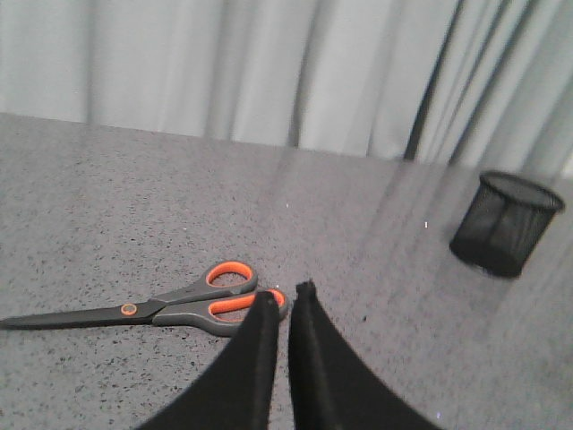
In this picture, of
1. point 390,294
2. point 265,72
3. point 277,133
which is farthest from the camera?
point 277,133

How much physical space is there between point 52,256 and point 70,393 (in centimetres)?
13.2

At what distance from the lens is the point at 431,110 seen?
78.9cm

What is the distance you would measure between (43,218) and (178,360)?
0.641 feet

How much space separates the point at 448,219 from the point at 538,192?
0.132 m

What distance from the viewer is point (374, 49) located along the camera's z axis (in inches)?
25.84

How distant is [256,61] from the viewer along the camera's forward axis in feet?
2.015

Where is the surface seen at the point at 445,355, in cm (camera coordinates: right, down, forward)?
(12.8, 12.8, 36.1)

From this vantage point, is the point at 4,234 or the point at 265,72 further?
the point at 265,72

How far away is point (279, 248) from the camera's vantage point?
44.3cm

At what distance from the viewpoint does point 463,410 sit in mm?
314

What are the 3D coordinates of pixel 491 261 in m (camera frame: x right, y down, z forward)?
(0.220, 0.069, 0.479)

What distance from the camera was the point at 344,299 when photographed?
0.395 metres

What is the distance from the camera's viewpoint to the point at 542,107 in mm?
867

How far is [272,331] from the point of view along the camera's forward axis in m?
0.091

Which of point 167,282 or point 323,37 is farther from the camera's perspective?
point 323,37

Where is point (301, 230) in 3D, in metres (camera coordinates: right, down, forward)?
(0.016, 0.037, 0.483)

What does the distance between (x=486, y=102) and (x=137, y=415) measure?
2.597ft

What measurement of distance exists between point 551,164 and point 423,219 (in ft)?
1.803

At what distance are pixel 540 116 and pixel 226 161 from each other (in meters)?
0.658

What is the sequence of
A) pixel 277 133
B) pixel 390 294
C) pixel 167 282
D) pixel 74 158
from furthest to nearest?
pixel 277 133 > pixel 74 158 > pixel 390 294 > pixel 167 282

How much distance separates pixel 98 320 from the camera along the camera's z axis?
0.985 feet

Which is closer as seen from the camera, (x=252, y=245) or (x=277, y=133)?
(x=252, y=245)
